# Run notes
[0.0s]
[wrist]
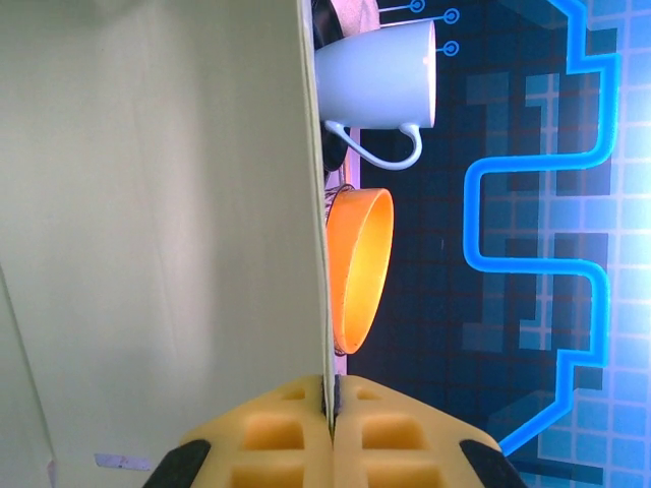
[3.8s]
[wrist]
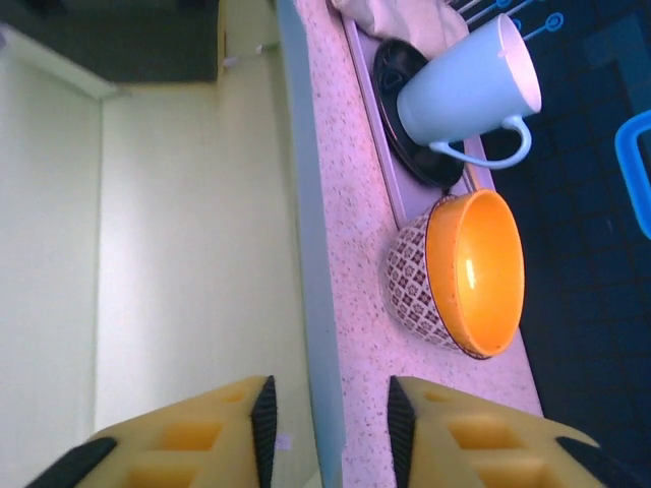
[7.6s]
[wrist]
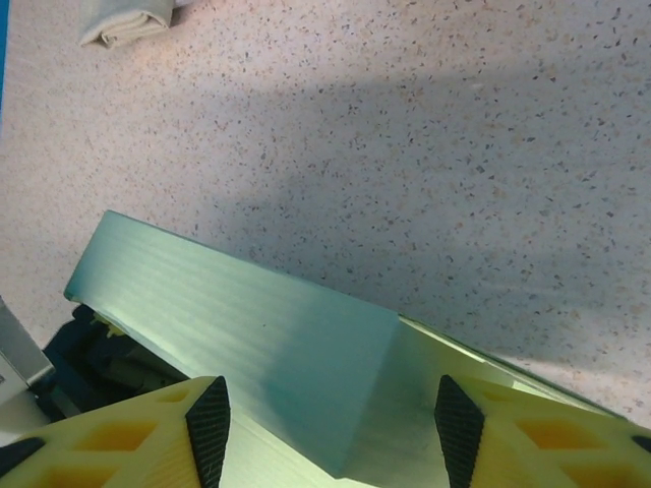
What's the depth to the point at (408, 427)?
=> 9.5 centimeters.
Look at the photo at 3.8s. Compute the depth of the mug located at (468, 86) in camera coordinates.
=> 31.6 centimeters.
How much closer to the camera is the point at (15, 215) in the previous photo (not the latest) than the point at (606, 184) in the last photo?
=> 3.8 centimeters.
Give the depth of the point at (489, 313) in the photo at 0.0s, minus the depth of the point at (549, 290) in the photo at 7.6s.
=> 26.9 centimeters.
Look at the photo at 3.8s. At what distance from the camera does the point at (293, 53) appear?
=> 13.3 centimeters.
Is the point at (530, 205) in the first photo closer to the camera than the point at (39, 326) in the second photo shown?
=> No.
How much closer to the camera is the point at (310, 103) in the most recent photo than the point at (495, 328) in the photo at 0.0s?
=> 19.1 centimeters.
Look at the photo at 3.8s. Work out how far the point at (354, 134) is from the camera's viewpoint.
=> 32.6 centimeters.
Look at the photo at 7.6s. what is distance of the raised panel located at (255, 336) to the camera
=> 10.5 centimeters.
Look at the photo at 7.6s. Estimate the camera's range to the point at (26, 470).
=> 5.6 centimeters.
